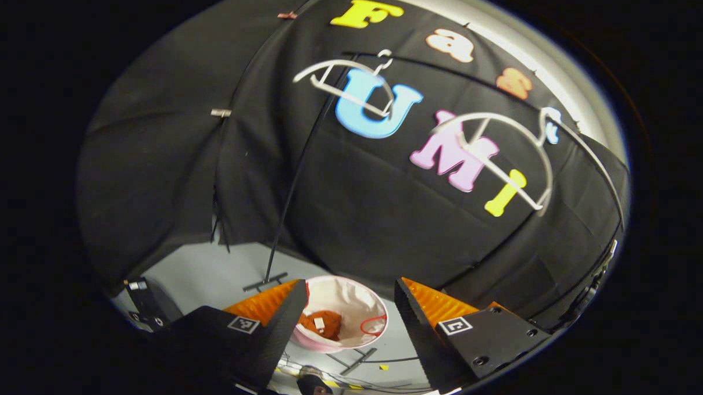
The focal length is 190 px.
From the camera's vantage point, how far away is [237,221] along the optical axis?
1.017m

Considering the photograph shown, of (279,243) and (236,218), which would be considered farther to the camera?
(279,243)

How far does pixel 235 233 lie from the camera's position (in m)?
1.056

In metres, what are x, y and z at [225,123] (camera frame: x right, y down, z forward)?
(-0.642, -0.431, 0.719)

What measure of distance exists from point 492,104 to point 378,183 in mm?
706

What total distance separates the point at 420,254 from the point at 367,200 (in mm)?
473

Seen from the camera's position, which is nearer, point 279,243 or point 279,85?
point 279,85

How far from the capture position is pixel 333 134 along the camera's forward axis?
751 millimetres

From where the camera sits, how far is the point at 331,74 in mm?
622

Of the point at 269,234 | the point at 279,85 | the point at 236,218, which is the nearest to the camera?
the point at 279,85

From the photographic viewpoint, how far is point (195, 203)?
0.785 m

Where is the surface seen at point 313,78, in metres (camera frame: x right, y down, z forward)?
(-0.162, -0.582, 0.630)

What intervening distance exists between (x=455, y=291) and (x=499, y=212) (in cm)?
78.2

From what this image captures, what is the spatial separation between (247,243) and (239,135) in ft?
2.805

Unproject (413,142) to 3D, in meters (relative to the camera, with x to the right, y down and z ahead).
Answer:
(0.253, -0.257, 0.704)

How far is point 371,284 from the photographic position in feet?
3.794

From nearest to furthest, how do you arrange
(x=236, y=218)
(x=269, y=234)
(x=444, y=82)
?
1. (x=444, y=82)
2. (x=236, y=218)
3. (x=269, y=234)

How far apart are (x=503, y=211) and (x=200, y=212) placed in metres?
1.703

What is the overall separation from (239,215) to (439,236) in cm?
116.9

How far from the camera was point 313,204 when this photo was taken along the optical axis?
0.939m

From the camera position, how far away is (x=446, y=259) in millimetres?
934

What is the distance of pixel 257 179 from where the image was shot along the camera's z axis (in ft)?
2.992

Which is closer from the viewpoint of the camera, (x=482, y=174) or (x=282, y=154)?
(x=482, y=174)
